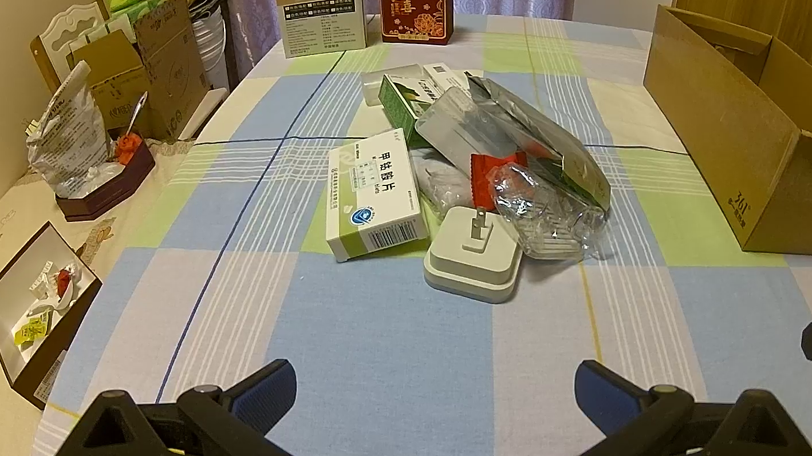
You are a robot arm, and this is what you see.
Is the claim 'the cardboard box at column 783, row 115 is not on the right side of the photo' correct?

No.

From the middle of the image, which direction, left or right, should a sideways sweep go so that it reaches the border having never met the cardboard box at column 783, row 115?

Left.

